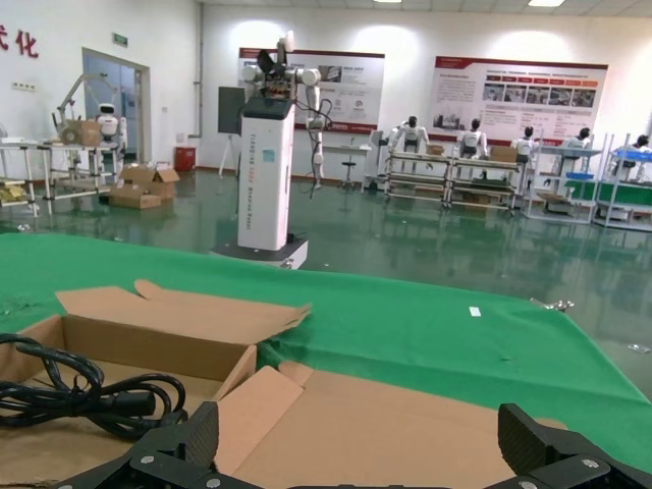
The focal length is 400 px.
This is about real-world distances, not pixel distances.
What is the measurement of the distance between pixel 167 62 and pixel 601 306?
6645 millimetres

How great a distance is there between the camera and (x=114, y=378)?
0.449 meters

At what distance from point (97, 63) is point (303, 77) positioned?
14.240 feet

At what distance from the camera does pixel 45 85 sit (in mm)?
4768

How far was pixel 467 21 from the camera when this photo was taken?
595.4cm

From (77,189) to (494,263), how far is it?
4899 mm

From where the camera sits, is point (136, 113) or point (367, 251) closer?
point (367, 251)

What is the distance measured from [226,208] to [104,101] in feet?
8.242

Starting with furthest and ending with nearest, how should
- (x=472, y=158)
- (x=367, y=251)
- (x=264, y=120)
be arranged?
(x=472, y=158) → (x=367, y=251) → (x=264, y=120)

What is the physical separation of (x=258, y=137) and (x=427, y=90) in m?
4.635

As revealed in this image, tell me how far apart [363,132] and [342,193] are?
1089 mm

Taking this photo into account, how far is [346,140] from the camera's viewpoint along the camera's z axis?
6597 millimetres

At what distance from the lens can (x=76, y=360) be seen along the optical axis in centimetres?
37.2

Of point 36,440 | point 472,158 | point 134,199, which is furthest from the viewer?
point 472,158

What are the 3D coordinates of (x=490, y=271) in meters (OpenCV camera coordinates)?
(1.402, 0.212, 3.439)

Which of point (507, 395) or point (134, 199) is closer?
point (507, 395)

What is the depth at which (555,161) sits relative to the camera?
5762 millimetres

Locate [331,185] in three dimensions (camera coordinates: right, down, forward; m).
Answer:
(0.057, -1.028, 6.744)

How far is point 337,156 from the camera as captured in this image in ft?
21.796

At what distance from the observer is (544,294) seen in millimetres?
2992

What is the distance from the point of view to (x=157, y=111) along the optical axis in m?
6.325

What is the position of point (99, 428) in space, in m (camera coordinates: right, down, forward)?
(-0.216, 0.171, 0.372)

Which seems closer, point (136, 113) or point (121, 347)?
point (121, 347)
